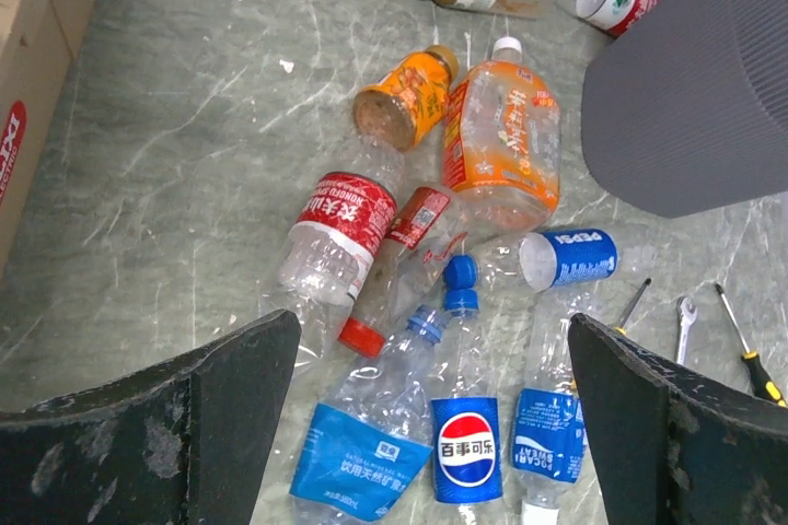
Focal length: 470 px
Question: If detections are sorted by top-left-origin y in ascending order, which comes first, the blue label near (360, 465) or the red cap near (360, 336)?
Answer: the red cap

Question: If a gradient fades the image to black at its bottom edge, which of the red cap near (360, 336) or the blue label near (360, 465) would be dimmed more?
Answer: the blue label

